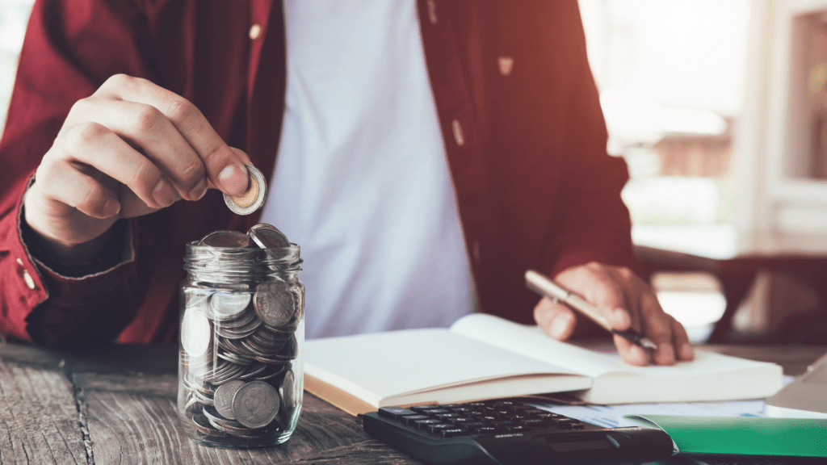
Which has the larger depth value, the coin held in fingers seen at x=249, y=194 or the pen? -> the pen
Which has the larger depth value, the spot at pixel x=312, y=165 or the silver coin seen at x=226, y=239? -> the spot at pixel x=312, y=165
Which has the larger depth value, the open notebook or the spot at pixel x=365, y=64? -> the spot at pixel x=365, y=64
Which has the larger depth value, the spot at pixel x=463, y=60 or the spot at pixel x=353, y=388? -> the spot at pixel x=463, y=60
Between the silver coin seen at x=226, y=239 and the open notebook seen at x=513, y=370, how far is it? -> 19.3 cm
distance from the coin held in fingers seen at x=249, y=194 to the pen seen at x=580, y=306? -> 27.6 cm
